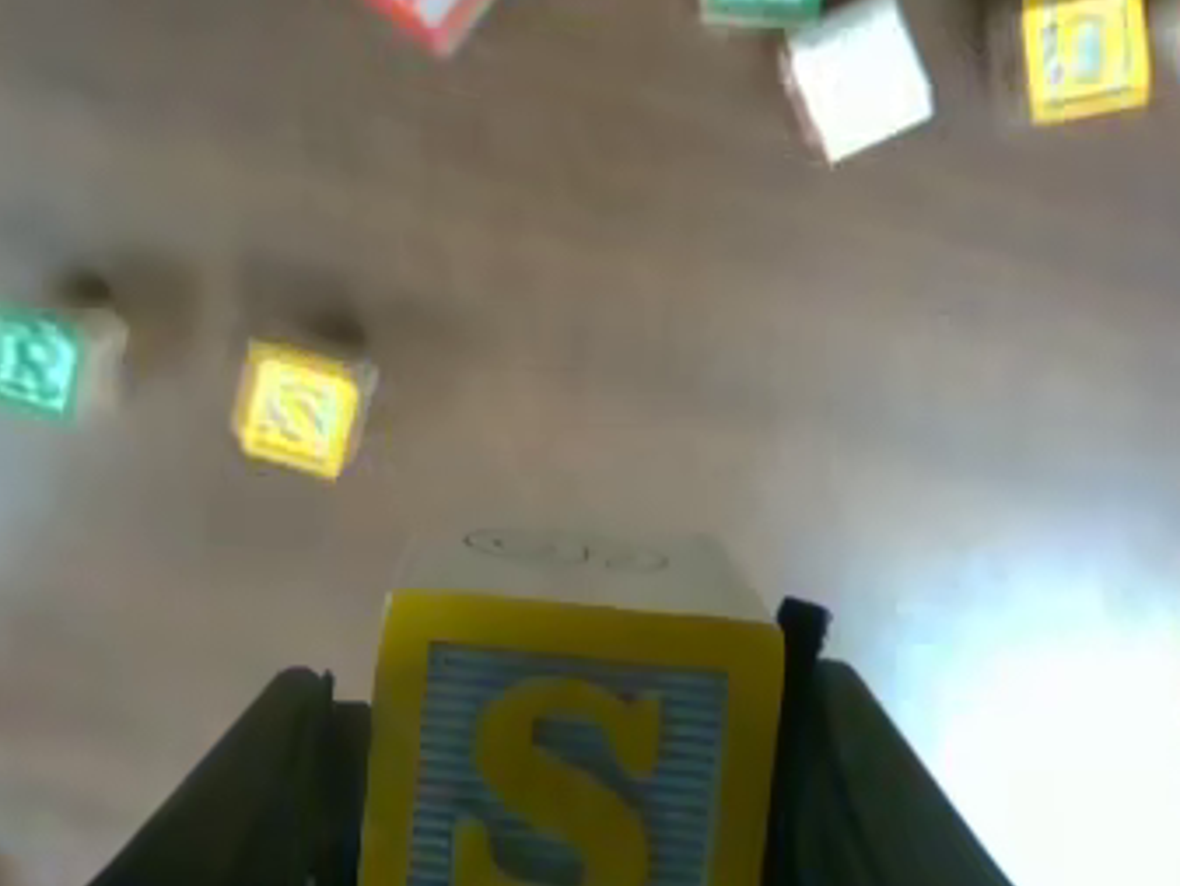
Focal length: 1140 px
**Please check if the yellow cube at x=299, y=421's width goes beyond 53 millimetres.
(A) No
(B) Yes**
A

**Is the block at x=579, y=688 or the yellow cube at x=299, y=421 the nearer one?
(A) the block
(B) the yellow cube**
A

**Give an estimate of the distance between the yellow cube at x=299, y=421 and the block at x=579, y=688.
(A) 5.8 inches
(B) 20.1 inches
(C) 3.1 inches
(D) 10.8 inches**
D

